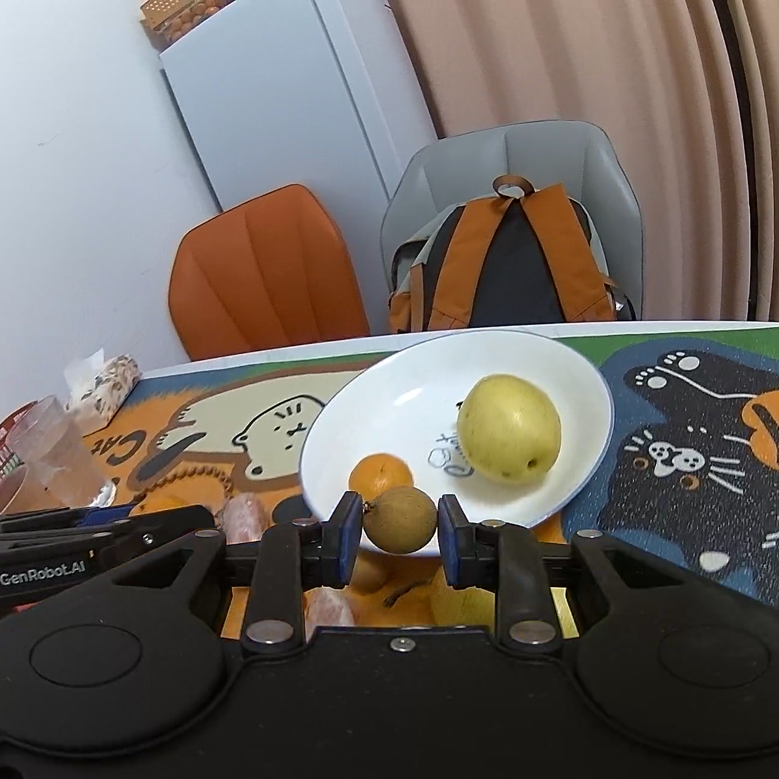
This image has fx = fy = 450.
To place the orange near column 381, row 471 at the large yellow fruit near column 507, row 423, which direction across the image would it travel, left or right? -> Right
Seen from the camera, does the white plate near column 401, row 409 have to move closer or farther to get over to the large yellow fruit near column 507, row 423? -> Closer
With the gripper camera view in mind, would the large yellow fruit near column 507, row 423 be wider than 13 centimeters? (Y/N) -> N
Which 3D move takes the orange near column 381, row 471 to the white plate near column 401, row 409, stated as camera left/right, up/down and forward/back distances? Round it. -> Right: 1 centimeter, then up: 3 centimeters, then forward: 9 centimeters
